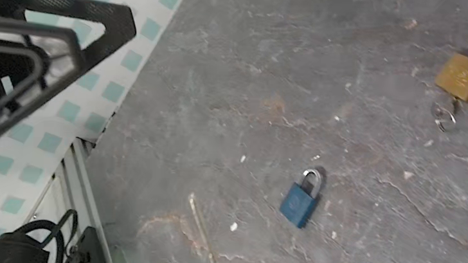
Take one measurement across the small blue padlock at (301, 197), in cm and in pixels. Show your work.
True size ~ 4.4 cm
Endpoints: (289, 220), (318, 169)
Size in the image = sqrt((318 - 289)**2 + (220 - 169)**2) = 59 px
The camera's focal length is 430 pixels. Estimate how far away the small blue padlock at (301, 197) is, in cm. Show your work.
Depth = focal length * true size / size in the image = 430 * 4.4 / 59 = 32.1 cm
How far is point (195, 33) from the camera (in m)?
0.588
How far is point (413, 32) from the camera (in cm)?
33.7
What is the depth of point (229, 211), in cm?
40.2
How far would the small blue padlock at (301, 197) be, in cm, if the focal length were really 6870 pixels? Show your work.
Depth = focal length * true size / size in the image = 6870 * 4.4 / 59 = 512.3 cm
